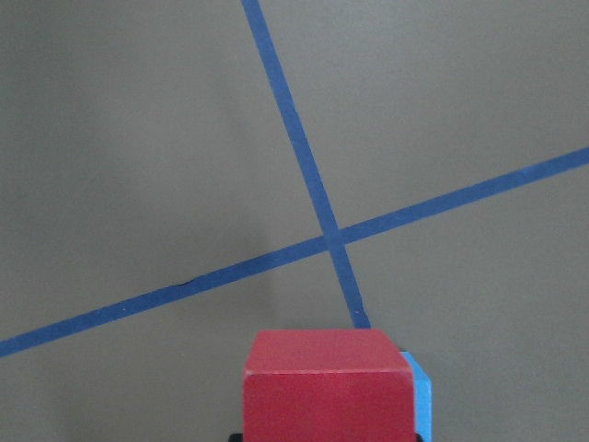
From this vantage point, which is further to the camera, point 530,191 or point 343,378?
point 530,191

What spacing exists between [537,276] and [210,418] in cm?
21.9

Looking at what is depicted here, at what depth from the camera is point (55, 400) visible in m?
0.27

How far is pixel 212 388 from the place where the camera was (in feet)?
0.87

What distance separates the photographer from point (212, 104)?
264 mm

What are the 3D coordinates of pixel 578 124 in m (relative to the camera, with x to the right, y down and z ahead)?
(0.174, -0.060, 0.261)

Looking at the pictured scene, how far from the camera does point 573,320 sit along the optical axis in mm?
261

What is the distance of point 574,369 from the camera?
0.26 metres

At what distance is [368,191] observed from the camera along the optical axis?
263 mm

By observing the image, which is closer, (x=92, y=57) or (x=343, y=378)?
(x=343, y=378)

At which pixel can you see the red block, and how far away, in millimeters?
(327, 382), 140 millimeters

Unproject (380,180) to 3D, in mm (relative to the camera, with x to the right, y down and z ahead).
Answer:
(53, -26, 263)

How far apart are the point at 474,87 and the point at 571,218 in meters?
0.10

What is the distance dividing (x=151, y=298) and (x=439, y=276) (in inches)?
7.02

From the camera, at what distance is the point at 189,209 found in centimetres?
26.5

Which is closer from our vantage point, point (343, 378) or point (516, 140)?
point (343, 378)

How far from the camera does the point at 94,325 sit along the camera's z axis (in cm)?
26.5

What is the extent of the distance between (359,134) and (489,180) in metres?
0.08

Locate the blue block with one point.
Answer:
[421,401]
